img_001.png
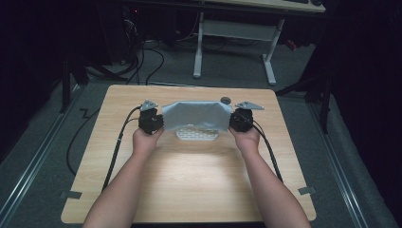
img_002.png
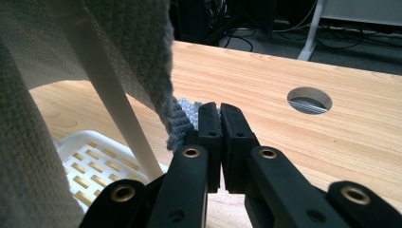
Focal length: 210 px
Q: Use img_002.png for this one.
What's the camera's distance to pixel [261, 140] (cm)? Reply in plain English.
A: It's roughly 21.7 centimetres from the lens.
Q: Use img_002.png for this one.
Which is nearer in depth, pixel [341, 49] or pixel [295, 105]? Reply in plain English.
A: Pixel [295, 105] is the nearer one.
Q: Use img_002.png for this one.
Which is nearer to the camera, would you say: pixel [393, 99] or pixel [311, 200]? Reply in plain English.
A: Pixel [311, 200], it seems.
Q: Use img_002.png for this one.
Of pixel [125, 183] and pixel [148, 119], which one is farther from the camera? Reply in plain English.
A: That's pixel [148, 119].
